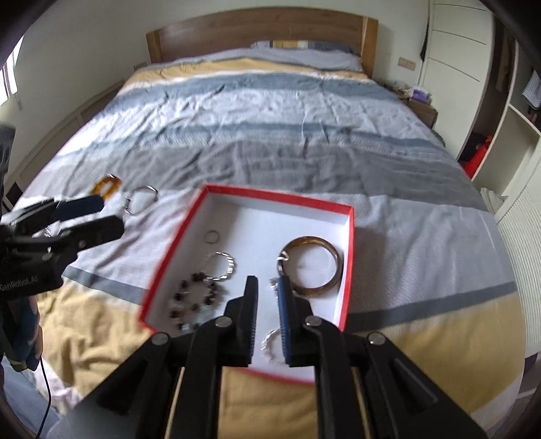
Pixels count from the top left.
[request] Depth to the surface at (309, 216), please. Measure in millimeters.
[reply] 276 millimeters
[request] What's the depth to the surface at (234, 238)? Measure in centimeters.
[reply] 27.1 centimeters
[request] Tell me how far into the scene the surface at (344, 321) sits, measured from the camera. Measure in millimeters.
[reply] 169 millimeters
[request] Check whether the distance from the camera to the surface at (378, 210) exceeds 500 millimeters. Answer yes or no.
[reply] no
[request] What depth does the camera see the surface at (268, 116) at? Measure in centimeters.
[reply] 50.3 centimeters
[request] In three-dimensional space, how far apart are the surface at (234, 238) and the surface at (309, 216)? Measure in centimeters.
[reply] 10.3 centimeters
